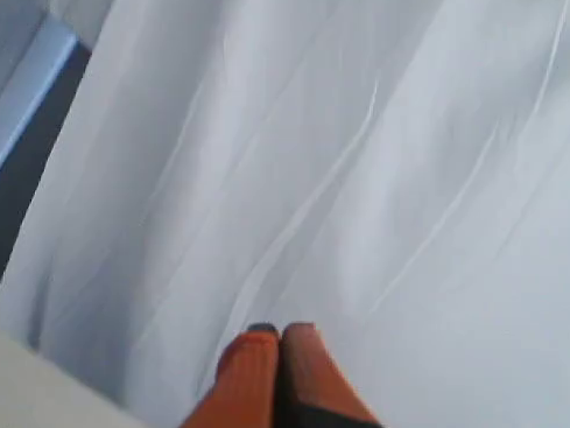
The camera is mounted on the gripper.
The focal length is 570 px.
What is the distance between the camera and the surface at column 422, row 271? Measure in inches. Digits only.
32.0
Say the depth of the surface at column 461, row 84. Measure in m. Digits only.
0.768
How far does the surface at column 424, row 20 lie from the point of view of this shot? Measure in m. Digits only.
0.752
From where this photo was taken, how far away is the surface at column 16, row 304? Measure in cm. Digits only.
79.7
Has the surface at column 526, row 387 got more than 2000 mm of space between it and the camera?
No
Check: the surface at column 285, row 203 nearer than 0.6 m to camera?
No
